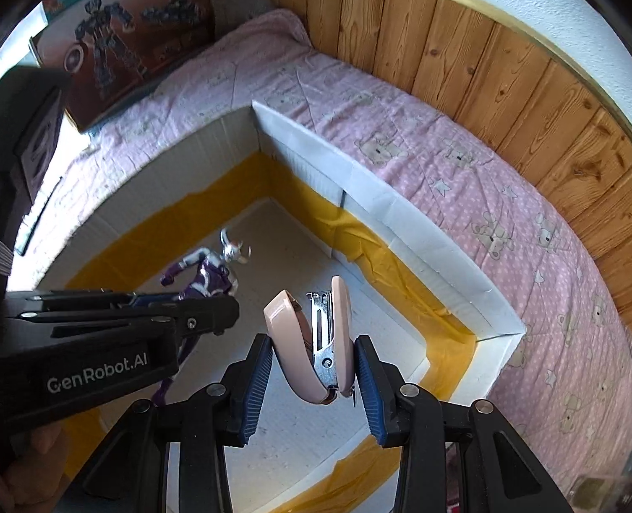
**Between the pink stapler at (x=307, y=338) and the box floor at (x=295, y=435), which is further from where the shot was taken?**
The box floor is more distant.

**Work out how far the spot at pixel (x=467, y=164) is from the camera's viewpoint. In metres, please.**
It's about 0.305 metres away.

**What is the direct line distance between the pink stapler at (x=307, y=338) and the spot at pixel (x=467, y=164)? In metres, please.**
It comes to 0.337 metres.

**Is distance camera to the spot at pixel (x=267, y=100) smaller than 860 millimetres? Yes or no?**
yes

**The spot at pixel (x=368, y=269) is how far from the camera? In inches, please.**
Close to 7.5 inches.

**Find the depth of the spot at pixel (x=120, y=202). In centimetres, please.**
12.7 centimetres.

